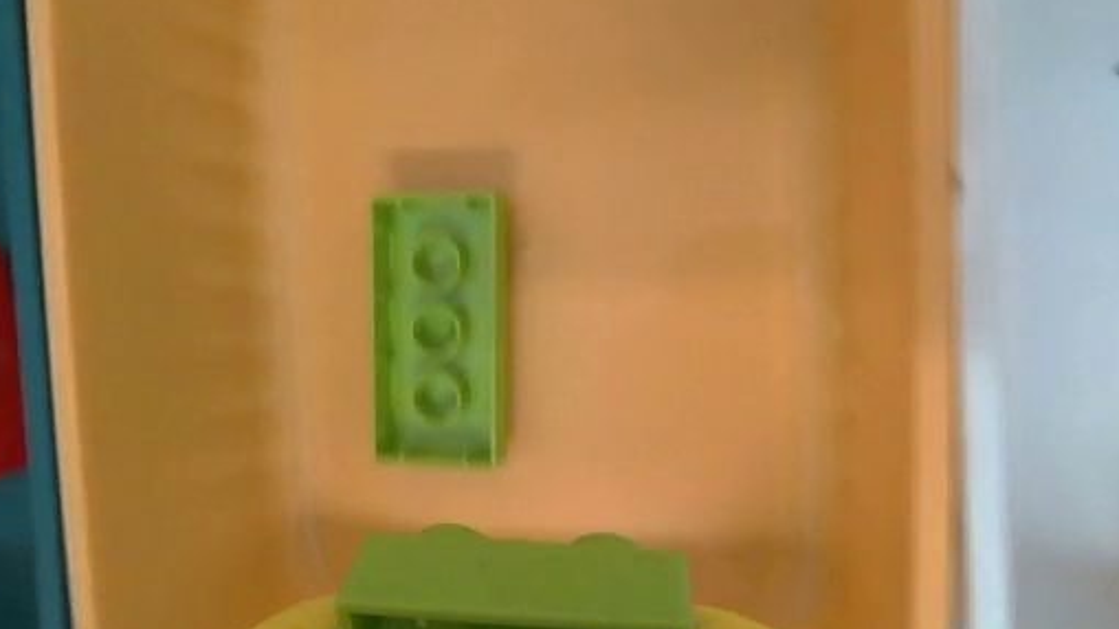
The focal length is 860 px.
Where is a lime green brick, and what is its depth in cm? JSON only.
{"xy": [436, 245], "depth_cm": 20.2}
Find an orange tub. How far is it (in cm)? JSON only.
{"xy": [662, 29], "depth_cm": 19.5}
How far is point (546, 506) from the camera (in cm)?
21.0
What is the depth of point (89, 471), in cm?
17.2
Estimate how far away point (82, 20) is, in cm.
16.8
